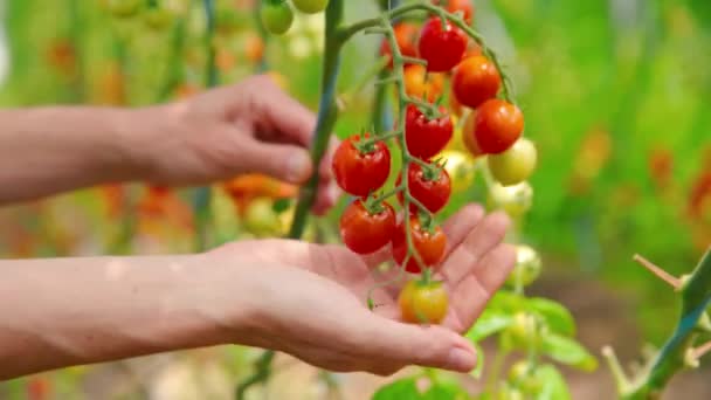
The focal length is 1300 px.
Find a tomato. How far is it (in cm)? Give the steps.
Location: (361, 166)
Endpoints: (333, 173), (389, 157)
Size in the image = sqrt((389 - 333)**2 + (173 - 157)**2) = 58 px
True size ~ 2.9 cm
Distance = focal length * true size / size in the image = 1300 * 2.9 / 58 = 65.0 cm
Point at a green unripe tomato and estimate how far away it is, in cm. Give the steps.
Location: (513, 163)
Endpoints: (494, 178), (535, 147)
Size in the image = sqrt((535 - 494)**2 + (178 - 147)**2) = 51 px
True size ~ 2.7 cm
Distance = focal length * true size / size in the image = 1300 * 2.7 / 51 = 68.8 cm
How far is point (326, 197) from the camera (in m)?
0.85
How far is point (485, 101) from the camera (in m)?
0.68
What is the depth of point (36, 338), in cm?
64.6
